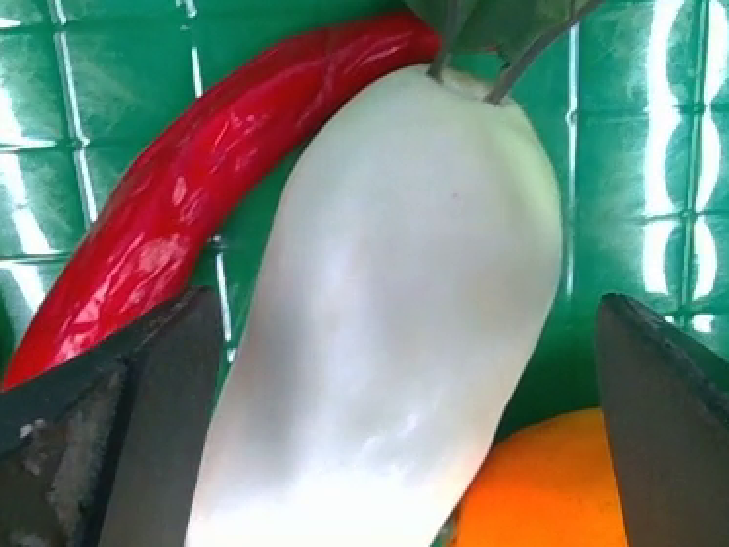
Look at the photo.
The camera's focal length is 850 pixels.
> Please tell me whether the red chili at (202, 178) or the spot at pixel (685, 434) is farther from the camera. Answer in a sentence.
My answer is the red chili at (202, 178).
> How far is the white radish at (380, 344) from me, looking through this camera, in cm? Tell me briefly.
Around 14.5 cm.
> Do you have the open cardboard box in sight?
No
